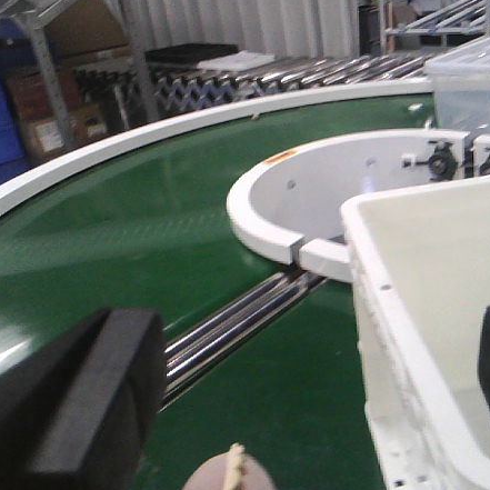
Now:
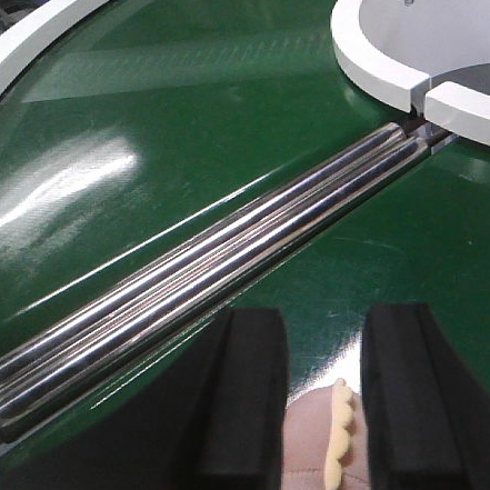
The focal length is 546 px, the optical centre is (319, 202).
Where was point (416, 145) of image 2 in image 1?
[297, 287]
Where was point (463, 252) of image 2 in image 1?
[334, 360]
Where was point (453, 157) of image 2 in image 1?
[327, 294]
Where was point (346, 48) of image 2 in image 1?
[239, 221]
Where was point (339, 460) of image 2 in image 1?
out of view
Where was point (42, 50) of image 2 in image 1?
out of view
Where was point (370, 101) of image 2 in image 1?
[261, 259]
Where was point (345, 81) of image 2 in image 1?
[240, 245]
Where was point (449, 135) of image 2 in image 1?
[323, 279]
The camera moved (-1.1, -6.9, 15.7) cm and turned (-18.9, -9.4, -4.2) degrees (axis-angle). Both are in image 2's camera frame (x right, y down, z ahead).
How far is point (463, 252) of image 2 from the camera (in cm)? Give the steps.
Same point in image 1: (334, 360)
Lens distortion: small
With the camera's turn undone = (334, 360) rotated by (18.9, 9.4, 4.2) degrees = (418, 180)
Shift in y = 180 - 252 = -72 px
Pixels from centre = 180 - 202 = -22 px
Depth = (focal length * move down - pixels from centre * move ahead) / shift = (546 * (-6.9) - (-22) * 15.7) / (-72) = (-3767.4 - (-345.4)) / (-72) = -3422 / (-72) = 47.5 cm
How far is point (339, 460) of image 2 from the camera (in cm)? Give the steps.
Same point in image 1: out of view, so can't triangulate
Depth ≈ 28.1 cm
